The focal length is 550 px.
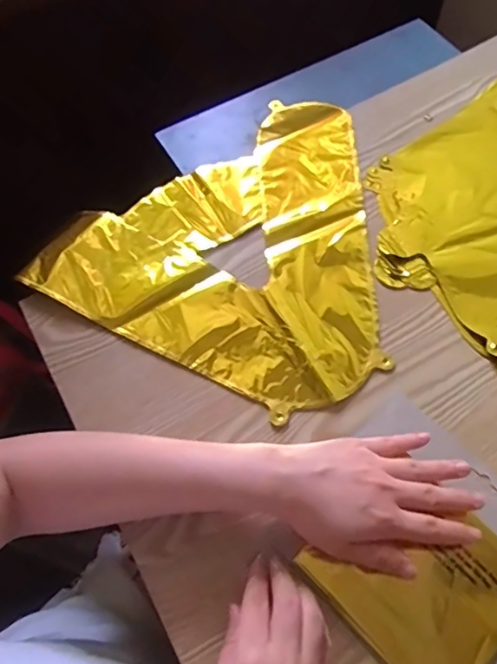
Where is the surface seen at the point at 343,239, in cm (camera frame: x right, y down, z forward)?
(9.6, -9.3, 53.6)

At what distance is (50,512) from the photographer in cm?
38.0

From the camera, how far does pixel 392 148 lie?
0.590 meters

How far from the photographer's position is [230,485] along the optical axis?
1.280 ft

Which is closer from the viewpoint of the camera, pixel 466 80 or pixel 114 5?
pixel 466 80

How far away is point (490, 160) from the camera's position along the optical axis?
577 mm

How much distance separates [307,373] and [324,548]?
14.2 cm

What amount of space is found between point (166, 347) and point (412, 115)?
0.387m

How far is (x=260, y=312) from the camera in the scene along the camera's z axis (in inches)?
20.16

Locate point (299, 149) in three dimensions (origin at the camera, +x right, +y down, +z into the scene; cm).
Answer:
(5.8, -20.4, 59.4)

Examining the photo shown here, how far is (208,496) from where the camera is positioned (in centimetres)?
39.3

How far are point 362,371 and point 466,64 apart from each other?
43.2 cm

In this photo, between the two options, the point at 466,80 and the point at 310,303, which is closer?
the point at 310,303

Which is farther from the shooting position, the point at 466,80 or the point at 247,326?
the point at 466,80

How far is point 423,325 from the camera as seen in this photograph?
50.2 centimetres

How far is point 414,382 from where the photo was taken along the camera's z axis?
47.9 centimetres

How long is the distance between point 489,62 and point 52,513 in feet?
2.213

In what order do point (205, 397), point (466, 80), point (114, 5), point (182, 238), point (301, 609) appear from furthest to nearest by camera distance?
point (114, 5)
point (466, 80)
point (182, 238)
point (205, 397)
point (301, 609)

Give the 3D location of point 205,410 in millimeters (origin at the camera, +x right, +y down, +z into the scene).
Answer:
(-36, 65, 478)

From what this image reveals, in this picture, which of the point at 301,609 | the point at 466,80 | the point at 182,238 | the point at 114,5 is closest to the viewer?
the point at 301,609

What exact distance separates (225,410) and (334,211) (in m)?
0.234

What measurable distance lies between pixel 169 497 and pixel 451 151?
1.522 ft

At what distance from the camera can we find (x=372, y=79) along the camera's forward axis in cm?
71.6
